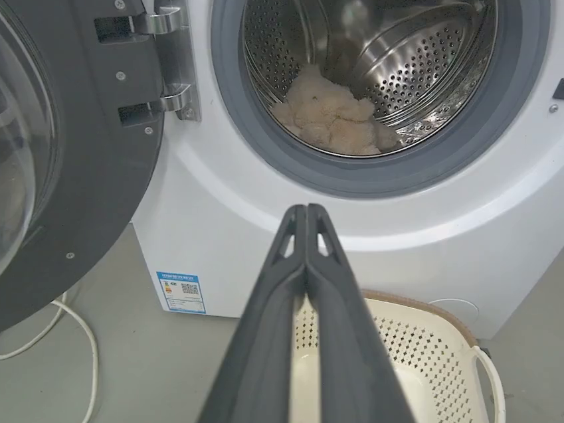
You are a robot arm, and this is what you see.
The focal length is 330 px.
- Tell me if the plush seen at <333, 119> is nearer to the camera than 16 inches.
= Nope
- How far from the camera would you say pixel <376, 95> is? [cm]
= 71
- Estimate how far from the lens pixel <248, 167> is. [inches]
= 17
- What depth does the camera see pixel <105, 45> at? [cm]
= 30
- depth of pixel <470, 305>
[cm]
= 52
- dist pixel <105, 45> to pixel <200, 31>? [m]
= 0.10
